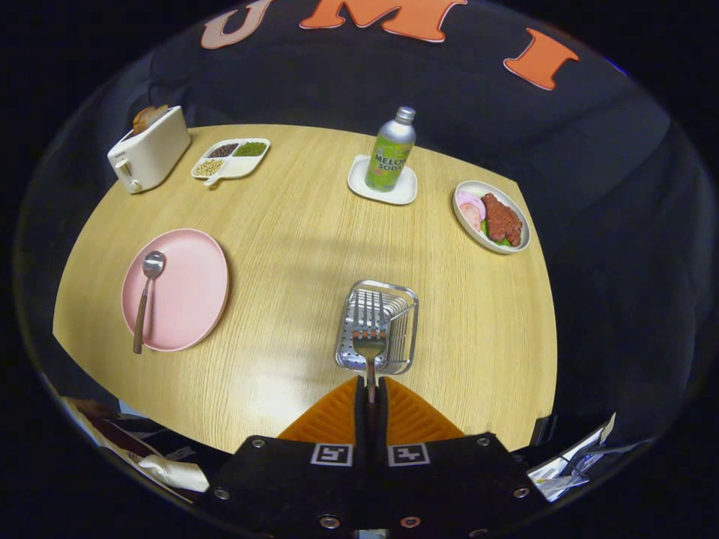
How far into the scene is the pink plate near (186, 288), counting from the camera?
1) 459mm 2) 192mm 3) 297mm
3) 297mm
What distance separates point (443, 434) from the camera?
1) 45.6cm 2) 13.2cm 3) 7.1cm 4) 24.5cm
3) 7.1cm
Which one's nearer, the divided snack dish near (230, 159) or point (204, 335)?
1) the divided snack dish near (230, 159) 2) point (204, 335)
2) point (204, 335)
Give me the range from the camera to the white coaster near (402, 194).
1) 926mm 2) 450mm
2) 450mm
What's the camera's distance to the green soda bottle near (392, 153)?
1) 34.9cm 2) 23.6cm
1) 34.9cm
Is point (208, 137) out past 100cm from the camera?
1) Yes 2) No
2) No
